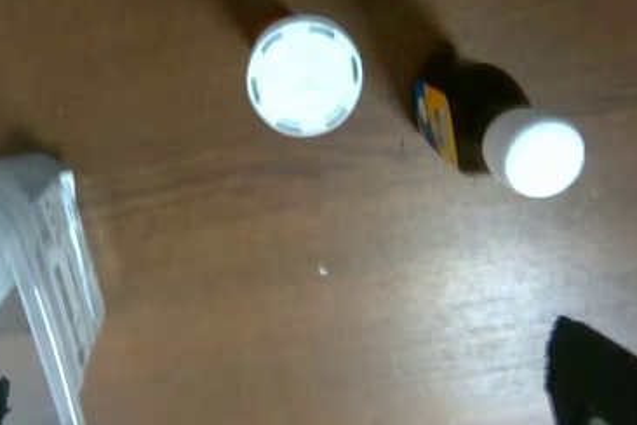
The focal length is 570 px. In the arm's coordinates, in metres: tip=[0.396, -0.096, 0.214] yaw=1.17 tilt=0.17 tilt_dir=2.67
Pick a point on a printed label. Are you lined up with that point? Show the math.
Printed label: at (434, 112)
Where the gripper would land: (243, 110)
Offset right in the image ≈ 0.090 m
Offset up in the image ≈ 0.007 m
Image right, in the arm's axes = (cos(yaw), sin(yaw)) = (cos(1.17), sin(1.17)) = (0.390, 0.921)
Image up, in the arm's axes = (-sin(yaw), cos(yaw)) = (-0.921, 0.390)
Move = offset right * image right + offset up * image up = 0.090 * (0.390, 0.921) + 0.007 * (-0.921, 0.390) = (0.029, 0.086) m
New position = tip + move = (0.396, -0.096) + (0.029, 0.086) = (0.425, -0.010) m
Length of the move = sqrt(0.029^2 + 0.086^2) = 0.091 m
Lined up (within 0.02 m)? 0.091 >= 0.02, so no
